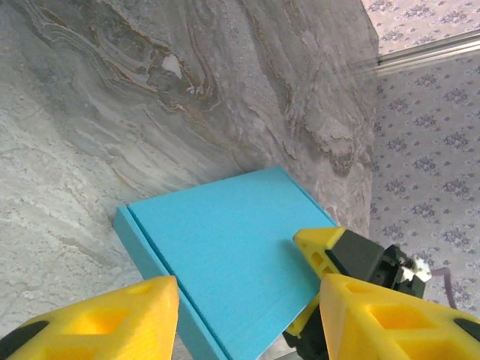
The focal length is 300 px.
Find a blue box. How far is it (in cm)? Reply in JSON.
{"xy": [220, 235], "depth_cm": 23.0}
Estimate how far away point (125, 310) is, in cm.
7.0
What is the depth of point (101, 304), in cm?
7.2
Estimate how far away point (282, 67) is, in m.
0.41
